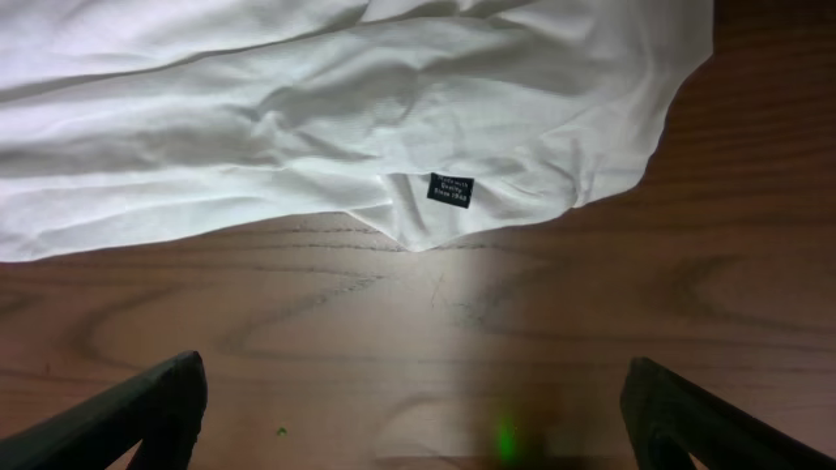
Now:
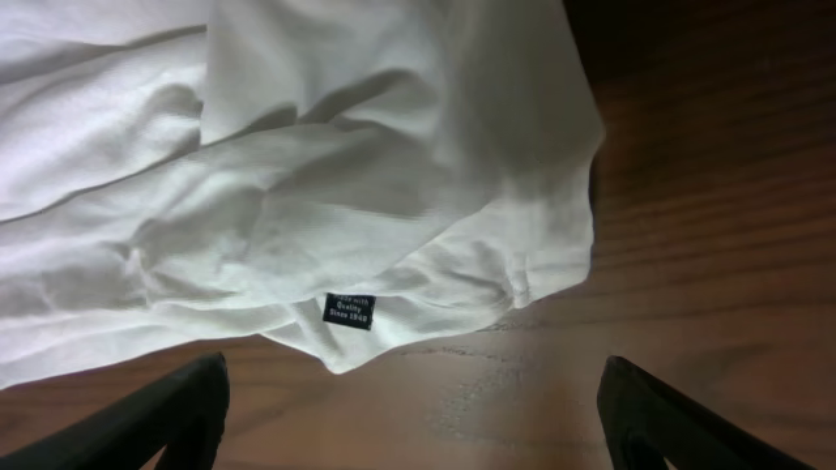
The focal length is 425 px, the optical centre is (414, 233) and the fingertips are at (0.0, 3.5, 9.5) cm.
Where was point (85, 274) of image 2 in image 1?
[198, 135]
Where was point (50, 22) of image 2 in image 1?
out of view
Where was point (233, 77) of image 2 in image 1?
out of view
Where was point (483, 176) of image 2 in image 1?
[635, 69]
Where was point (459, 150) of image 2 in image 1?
[621, 46]
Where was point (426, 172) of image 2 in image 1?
[580, 66]
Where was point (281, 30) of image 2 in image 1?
out of view
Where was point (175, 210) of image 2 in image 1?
[317, 80]
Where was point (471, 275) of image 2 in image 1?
[561, 168]
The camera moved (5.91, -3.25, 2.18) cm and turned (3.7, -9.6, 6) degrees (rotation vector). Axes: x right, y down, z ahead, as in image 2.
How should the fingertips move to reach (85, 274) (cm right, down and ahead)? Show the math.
Match in image 1: (198, 135)
Lens distortion: small
Corrected for the turn = (198, 135) rotated by (-3.7, 9.6, -6) degrees = (276, 187)
Shift in x = 276 - 85 = 191 px
Pixels from centre = 276 - 414 = -138 px
Depth = (focal length * move right - pixels from centre * move ahead) / shift = (425 * 5.91 - (-138) * 2.18) / 191 = (2511.75 - (-300.84)) / 191 = 2812.59 / 191 = 14.7 cm
Right of the camera = (x - centre x) * depth / focal length = (85 - 414) * 14.7 / 425 = -11.4 cm
Down from the camera = (y - centre y) * depth / focal length = (274 - 233) * 14.7 / 425 = 1.4 cm
Offset = (right, down, depth) - fingertips = (-11.4, 1.4, 14.7) - (0.0, 3.5, 9.5) = (-11.4, -2.1, 5.2) cm
Is that point where the fingertips would close? no
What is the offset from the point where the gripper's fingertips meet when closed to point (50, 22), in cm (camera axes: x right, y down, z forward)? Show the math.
Match in image 1: out of view, so can't triangulate
Estimated depth ~ 11.3 cm
Right of the camera ~ -9.8 cm
Down from the camera ~ -5.7 cm
Offset = (right, down, depth) - fingertips = (-9.8, -5.7, 11.3) - (0.0, 3.5, 9.5) = (-9.8, -9.2, 1.8) cm
Is that point where the fingertips would close? no
